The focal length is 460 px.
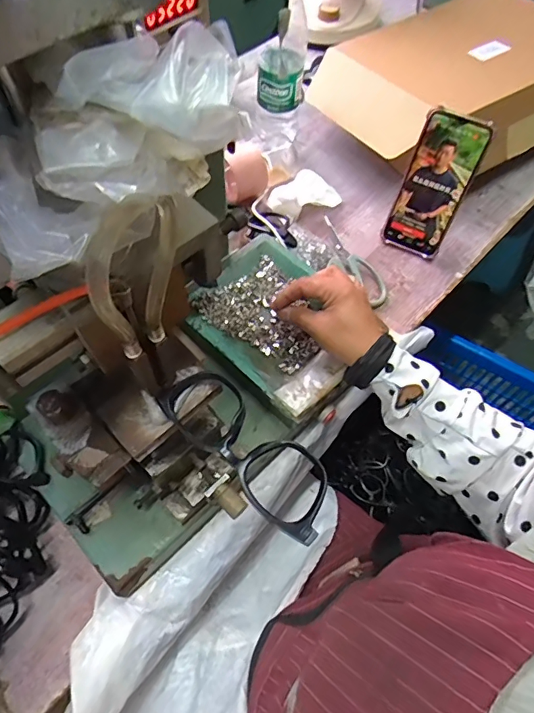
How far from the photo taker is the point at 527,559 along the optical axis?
0.875ft

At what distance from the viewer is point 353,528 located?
0.597 metres

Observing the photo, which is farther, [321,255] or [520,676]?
[321,255]

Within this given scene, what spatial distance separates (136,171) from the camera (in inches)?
6.06

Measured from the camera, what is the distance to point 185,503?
405mm

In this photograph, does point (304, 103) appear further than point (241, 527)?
Yes

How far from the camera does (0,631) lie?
39.6 cm

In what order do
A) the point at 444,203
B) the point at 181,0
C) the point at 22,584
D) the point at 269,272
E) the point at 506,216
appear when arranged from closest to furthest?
the point at 181,0
the point at 22,584
the point at 269,272
the point at 444,203
the point at 506,216

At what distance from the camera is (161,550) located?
407mm

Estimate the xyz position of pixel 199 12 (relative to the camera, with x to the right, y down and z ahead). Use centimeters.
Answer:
(-3.6, -18.2, 24.7)

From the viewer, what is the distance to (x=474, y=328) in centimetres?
150.8

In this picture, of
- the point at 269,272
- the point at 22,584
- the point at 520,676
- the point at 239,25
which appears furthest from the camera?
the point at 269,272

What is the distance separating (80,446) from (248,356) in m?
0.212

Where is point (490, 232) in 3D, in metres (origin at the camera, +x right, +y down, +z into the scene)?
(0.320, -0.178, 0.669)

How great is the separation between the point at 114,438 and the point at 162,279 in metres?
0.132

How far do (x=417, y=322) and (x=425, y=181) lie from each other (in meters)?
0.178

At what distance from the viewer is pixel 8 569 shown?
1.369 feet

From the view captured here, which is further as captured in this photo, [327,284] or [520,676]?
[327,284]

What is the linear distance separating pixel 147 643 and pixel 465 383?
2.831 feet

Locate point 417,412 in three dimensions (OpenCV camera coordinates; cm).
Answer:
(13.5, 5.0, 41.7)

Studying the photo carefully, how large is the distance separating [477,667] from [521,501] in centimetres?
19.3

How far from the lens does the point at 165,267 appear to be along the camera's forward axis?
8.84 inches

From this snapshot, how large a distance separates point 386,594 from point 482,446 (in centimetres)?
17.1
